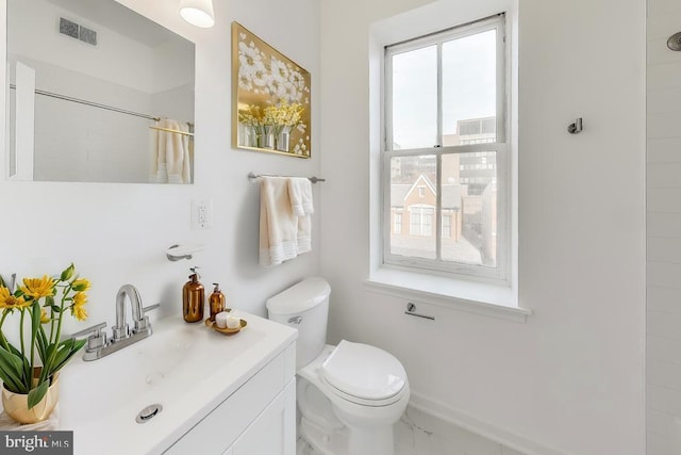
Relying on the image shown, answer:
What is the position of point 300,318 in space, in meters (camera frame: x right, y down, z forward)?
(-0.19, 0.44, 1.31)

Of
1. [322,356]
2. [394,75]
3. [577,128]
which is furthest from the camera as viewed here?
[394,75]

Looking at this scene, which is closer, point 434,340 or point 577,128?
point 577,128

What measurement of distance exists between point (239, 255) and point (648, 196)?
163 centimetres

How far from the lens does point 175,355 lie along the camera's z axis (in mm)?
833

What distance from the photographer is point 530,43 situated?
1217mm

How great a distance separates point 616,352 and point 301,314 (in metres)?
1.32

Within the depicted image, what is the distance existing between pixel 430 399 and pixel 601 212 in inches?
48.2

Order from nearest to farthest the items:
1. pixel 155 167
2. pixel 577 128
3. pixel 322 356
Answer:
1. pixel 155 167
2. pixel 577 128
3. pixel 322 356

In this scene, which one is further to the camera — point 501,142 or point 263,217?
point 501,142

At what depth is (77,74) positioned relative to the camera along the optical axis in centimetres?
74

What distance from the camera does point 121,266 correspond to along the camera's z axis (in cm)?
84

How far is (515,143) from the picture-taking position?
1.37 metres

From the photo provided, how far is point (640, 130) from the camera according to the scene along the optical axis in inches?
40.5

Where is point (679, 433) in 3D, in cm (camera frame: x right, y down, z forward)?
(121, 74, 98)

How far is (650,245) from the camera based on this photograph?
1.01 m

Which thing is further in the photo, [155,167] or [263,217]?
[263,217]

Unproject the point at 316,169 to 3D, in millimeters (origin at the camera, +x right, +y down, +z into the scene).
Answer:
(-154, -369, 1750)

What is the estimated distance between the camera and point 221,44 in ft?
3.67

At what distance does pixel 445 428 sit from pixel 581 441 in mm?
572

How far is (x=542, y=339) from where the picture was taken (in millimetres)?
1233

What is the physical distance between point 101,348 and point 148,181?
50cm

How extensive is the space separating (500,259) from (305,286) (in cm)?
111
